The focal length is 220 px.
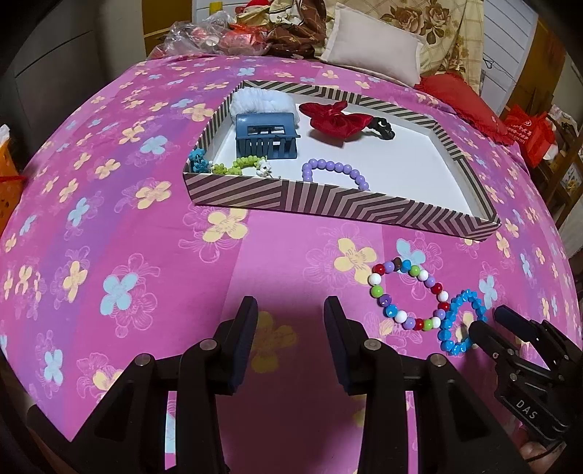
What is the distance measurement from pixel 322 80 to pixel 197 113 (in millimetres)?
307

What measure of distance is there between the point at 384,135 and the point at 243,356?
1.026 feet

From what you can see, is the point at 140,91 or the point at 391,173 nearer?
the point at 391,173

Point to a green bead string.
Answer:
[239, 164]

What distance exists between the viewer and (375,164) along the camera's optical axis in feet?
0.788

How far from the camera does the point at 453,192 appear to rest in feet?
0.789

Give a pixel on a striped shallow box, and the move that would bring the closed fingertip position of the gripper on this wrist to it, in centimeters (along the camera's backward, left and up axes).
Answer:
(328, 204), offset (-4.3, -2.9, 6.7)

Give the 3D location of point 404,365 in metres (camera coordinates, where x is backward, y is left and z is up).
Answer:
(-0.068, -0.043, -0.045)

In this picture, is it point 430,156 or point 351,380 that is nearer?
point 351,380

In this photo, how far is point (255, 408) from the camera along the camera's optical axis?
0.365 feet

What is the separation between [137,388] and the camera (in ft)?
0.161

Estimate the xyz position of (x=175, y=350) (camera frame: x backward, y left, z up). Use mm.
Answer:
(-123, 77, -70)

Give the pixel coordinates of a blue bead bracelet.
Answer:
(461, 321)

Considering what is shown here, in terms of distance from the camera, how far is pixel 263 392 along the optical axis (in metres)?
0.118

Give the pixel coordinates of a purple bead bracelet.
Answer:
(338, 168)

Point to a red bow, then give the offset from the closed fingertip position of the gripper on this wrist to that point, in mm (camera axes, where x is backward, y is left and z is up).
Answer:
(335,116), offset (-122, -57, 201)

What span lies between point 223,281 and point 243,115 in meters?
0.175

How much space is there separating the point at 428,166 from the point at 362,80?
0.345 m

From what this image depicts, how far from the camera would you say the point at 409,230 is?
19.6cm

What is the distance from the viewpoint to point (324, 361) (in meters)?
0.131

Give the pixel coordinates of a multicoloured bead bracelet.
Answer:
(407, 295)

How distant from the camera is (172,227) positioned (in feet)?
0.559

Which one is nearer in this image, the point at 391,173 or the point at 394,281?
the point at 394,281
